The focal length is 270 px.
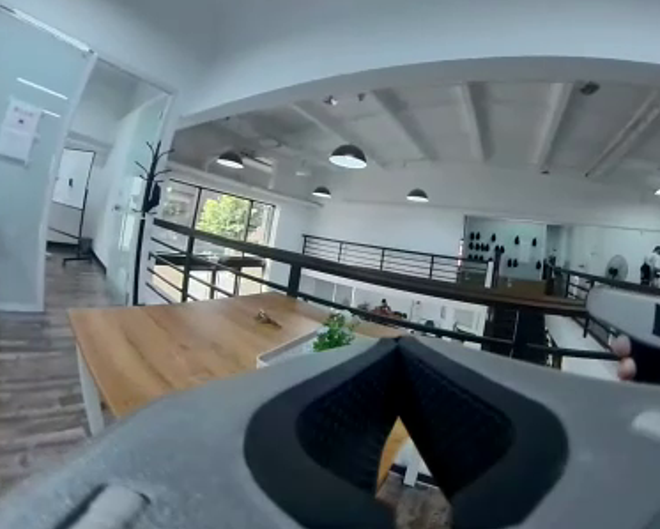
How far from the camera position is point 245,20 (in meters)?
2.34

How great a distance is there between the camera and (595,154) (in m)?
3.49

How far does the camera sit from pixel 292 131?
580.4 cm

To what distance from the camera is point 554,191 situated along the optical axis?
15.822 ft

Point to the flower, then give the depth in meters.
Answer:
(337, 329), 0.700 meters

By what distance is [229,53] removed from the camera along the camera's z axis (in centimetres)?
239.2

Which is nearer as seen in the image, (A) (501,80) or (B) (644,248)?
(A) (501,80)

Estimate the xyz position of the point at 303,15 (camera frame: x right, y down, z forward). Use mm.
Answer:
(-372, -2142, 1782)

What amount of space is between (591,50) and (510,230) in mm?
6721

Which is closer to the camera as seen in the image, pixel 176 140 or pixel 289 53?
pixel 289 53

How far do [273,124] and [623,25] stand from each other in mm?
6154

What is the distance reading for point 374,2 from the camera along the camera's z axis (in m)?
1.37

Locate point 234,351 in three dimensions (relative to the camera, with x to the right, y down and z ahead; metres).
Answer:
(-0.296, 0.269, 0.848)

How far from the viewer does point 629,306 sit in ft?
0.43

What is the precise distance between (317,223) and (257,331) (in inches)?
291.06

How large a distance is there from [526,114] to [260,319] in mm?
5035

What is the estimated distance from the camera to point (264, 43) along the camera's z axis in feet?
6.67

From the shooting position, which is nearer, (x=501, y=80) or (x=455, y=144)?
(x=501, y=80)
